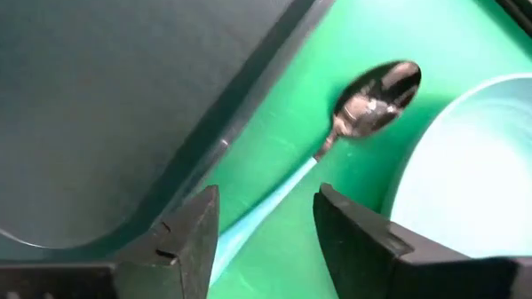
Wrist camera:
How far forward must the end effector still travel before its fingertips draw even with the spoon at pixel (375, 98)? Answer in centimeters. -> roughly 10.7 cm
side-to-side offset of the spoon at pixel (375, 98) from fingertips
Answer in centimeters. -> right: 8.0 cm
Using the camera on my hand, how far up or down is the spoon at pixel (375, 98) from where I point? Answer in centimeters. -> up: 2.0 cm
